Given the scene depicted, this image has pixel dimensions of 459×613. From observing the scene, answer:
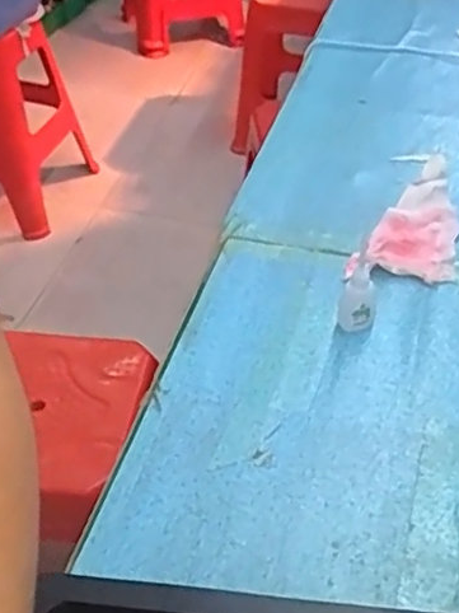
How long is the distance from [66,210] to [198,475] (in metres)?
1.72

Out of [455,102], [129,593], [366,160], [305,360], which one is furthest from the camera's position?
[455,102]

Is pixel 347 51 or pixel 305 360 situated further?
pixel 347 51

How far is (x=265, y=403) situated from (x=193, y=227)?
1.55 meters

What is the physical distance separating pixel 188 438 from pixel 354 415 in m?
0.14

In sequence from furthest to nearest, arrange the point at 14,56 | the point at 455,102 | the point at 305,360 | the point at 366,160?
1. the point at 14,56
2. the point at 455,102
3. the point at 366,160
4. the point at 305,360

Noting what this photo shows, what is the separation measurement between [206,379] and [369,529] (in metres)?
0.20

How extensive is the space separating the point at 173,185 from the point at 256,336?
1.59 meters

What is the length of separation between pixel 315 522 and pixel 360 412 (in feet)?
0.36

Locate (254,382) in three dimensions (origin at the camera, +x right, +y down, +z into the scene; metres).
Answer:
(0.022, 0.065, 0.646)

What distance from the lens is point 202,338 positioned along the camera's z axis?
2.278 ft

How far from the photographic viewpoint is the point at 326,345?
0.68 m

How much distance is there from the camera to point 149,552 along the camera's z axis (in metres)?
0.54

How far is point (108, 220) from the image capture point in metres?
2.03

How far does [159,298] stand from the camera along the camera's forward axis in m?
2.00

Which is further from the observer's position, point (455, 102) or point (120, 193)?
point (120, 193)

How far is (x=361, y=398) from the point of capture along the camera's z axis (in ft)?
2.06

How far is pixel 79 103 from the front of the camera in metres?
2.42

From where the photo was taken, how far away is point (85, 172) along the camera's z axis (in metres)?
2.27

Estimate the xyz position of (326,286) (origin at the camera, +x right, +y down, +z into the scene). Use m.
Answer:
(0.095, -0.019, 0.735)

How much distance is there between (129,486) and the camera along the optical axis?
58.3cm

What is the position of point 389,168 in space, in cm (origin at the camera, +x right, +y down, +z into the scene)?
(18.5, -15.8, 87.2)

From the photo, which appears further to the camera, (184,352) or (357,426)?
(184,352)
